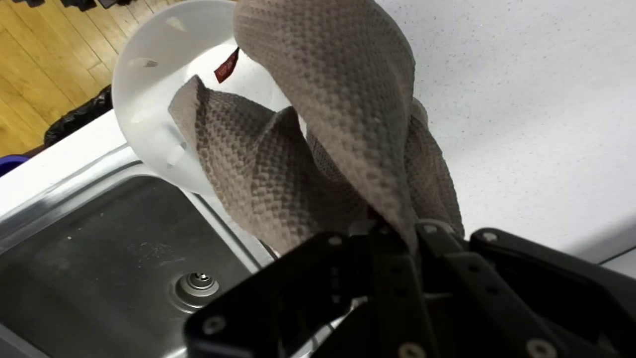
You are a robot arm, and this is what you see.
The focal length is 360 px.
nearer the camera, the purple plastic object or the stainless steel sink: stainless steel sink
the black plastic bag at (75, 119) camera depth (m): 0.768
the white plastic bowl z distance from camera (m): 0.377
